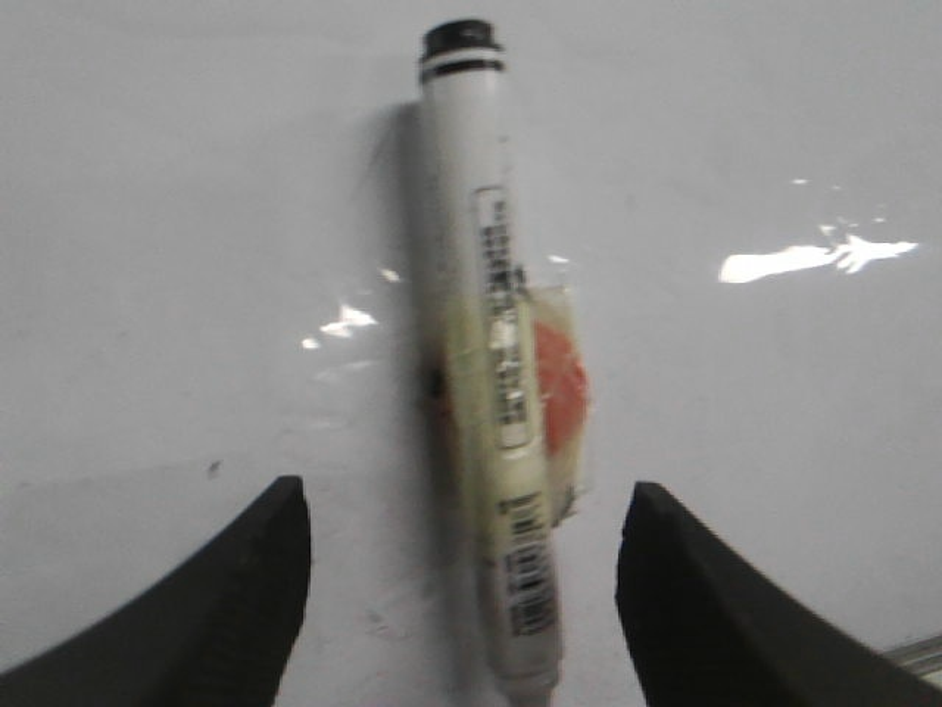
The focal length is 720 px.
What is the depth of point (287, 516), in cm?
9.7
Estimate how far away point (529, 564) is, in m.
0.131
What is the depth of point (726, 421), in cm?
16.2
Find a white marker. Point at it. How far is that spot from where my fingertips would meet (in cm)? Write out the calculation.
Where the fingertips would meet: pixel (469, 530), depth: about 11.6 cm
White marker: pixel (486, 320), depth: about 12.9 cm
Ahead = object depth - fingertip depth = 12.9 - 11.6 = 1.3 cm
Right of the fingertips: about 0.3 cm
Down from the fingertips: about -3.4 cm
Distance = sqrt(ahead^2 + right^2 + down^2) = sqrt(1.3^2 + 0.3^2 + (-3.4)^2) = 3.7 cm
